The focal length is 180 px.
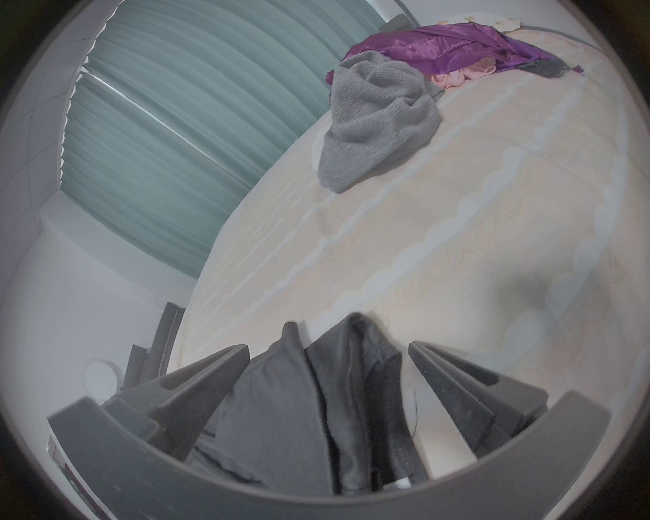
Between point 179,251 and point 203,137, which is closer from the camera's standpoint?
point 203,137

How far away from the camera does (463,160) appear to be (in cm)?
11.2

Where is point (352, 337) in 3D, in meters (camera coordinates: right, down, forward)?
(0.018, 0.049, 0.105)

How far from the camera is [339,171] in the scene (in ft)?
0.673

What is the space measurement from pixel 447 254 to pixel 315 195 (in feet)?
0.728

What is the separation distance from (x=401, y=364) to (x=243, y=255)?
398 millimetres

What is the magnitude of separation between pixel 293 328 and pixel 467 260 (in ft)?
0.473

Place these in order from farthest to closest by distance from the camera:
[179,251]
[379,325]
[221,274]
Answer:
[179,251] > [221,274] > [379,325]

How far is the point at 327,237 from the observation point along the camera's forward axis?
0.628 feet

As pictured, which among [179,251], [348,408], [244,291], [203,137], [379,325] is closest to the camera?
[348,408]

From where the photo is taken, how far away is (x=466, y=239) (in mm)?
91

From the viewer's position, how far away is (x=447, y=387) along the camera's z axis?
0.052 meters

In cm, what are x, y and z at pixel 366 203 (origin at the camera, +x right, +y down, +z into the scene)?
(4.3, -5.8, 17.4)

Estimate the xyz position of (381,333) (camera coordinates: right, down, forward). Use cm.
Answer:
(3.4, 4.4, 9.8)

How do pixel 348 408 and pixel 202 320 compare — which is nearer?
pixel 348 408

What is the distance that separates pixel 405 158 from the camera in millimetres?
164

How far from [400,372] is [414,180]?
0.154 meters

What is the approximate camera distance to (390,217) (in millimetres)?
143

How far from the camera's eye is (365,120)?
0.152 meters

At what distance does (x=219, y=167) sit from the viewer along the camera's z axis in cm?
123.5

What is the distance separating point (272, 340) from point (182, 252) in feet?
7.967

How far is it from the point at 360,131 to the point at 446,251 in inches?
6.12

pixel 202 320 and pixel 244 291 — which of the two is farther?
pixel 202 320
